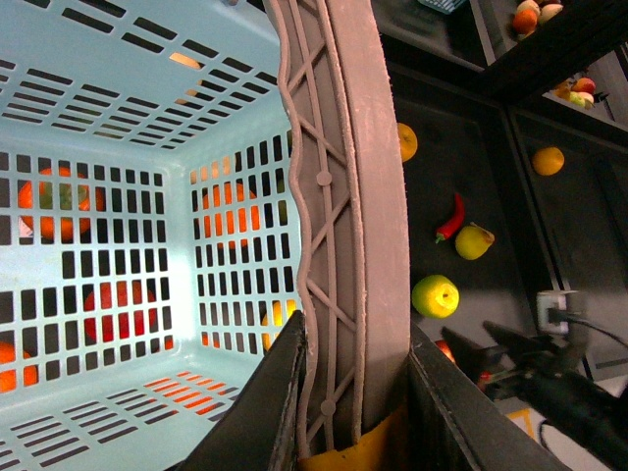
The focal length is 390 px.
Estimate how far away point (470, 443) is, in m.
0.060
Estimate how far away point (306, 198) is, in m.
0.087
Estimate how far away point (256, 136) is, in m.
0.312
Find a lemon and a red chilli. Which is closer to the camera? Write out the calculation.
Lemon: at (435, 293), depth ≈ 69.2 cm
Red chilli: at (449, 228), depth ≈ 83.2 cm
Comparison: 69.2 < 83.2
Closer: lemon
